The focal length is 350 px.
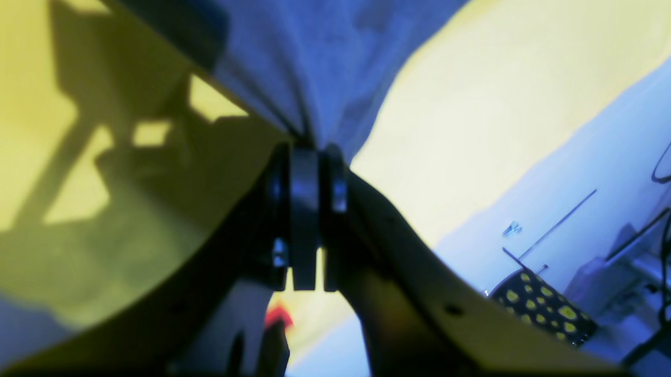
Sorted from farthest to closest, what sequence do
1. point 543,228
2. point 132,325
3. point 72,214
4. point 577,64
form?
point 543,228, point 577,64, point 72,214, point 132,325

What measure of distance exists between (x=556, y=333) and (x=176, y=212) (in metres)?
0.457

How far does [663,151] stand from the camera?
517mm

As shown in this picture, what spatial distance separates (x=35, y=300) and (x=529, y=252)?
0.507 m

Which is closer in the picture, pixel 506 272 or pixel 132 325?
pixel 132 325

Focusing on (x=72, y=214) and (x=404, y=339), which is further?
(x=72, y=214)

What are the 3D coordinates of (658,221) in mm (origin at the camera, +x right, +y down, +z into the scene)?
(657, 67, 753)

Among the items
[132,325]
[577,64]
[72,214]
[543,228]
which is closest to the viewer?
[132,325]

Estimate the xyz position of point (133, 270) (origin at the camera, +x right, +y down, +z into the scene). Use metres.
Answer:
(-0.100, 0.041, 0.167)

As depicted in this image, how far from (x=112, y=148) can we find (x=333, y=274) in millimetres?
97

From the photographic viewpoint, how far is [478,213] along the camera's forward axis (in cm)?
33.1

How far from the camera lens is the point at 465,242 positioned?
14.03 inches

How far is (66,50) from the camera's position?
103 mm

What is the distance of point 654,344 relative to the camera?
2.305ft

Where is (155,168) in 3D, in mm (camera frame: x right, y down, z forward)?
(-74, -8, 140)

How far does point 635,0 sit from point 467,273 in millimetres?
283

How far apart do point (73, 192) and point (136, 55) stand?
6.3 cm

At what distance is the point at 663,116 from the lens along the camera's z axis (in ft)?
1.415

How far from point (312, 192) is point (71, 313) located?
0.154 metres

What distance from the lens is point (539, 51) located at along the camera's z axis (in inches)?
8.96

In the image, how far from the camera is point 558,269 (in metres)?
0.597

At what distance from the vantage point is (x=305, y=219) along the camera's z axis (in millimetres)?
93

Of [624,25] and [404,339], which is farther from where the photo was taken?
[624,25]
